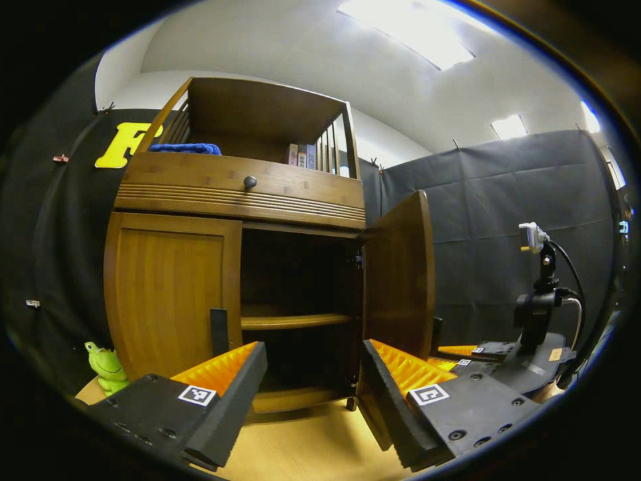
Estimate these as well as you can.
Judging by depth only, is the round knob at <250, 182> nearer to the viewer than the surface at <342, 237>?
yes

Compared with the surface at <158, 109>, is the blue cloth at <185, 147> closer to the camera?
yes

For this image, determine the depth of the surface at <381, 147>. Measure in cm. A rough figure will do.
The surface at <381, 147> sits about 210 cm away.

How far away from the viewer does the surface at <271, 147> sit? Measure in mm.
The surface at <271, 147> sits about 856 mm away.

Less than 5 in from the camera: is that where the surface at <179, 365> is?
no

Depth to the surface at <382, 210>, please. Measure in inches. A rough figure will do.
59 in or so.

